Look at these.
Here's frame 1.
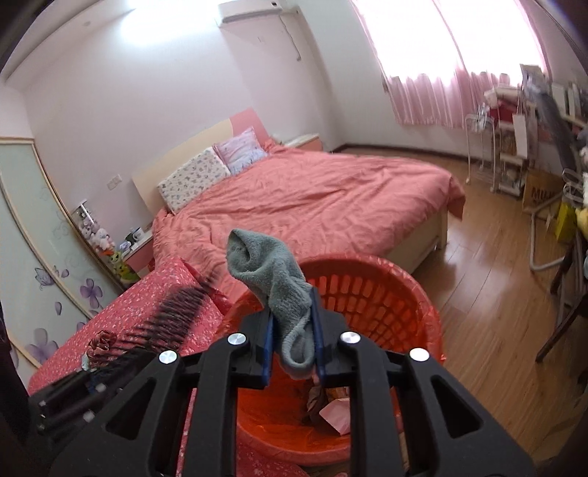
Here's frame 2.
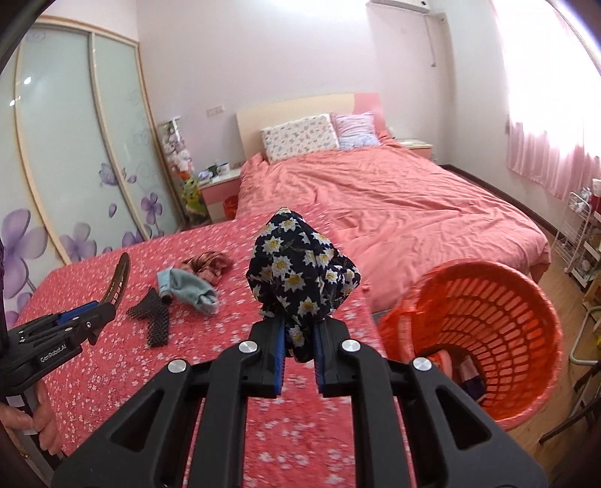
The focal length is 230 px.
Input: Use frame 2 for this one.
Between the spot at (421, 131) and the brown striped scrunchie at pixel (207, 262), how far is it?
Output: 2.83 meters
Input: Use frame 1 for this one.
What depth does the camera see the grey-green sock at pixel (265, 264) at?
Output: 0.12 meters
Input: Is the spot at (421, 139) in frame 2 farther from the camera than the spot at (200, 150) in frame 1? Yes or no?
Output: Yes
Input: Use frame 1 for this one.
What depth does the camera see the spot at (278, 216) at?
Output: 1.04 meters
